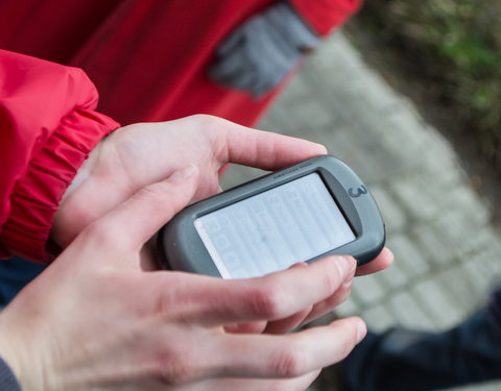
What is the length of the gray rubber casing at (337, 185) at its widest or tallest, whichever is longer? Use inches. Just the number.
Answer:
4.1
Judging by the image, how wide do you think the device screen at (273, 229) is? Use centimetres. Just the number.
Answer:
3.7
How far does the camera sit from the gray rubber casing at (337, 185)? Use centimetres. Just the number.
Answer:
49.3
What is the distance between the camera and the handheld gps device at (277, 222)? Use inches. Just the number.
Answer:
18.9
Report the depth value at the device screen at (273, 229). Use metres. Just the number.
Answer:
0.478
